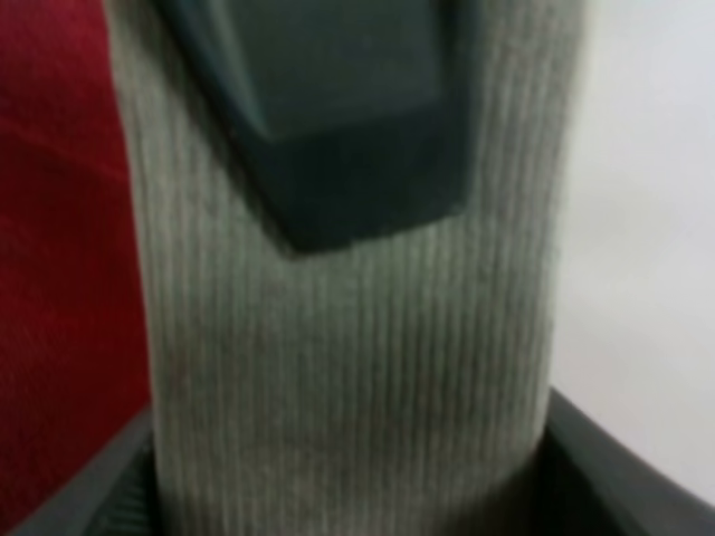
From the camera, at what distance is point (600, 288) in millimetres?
373

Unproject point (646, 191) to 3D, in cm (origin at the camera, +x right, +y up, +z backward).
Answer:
(14.4, 4.7, -35.4)

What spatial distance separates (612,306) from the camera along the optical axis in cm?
37.4

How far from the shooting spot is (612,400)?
0.39 m

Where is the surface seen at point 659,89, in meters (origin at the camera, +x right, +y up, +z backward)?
(0.149, 0.097, -0.350)

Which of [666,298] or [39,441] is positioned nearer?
[39,441]

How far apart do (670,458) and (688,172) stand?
161 millimetres

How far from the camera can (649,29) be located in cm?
35.2

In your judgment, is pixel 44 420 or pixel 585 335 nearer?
pixel 44 420

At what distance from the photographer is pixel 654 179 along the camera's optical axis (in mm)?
352

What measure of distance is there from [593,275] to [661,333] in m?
0.05

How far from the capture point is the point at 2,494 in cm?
26.9

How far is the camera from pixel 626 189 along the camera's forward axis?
35.6 centimetres

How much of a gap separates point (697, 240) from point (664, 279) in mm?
26

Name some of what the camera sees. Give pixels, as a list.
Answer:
- grey felt (359, 369)

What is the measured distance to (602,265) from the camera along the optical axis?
0.37 meters

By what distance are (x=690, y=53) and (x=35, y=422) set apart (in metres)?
0.36
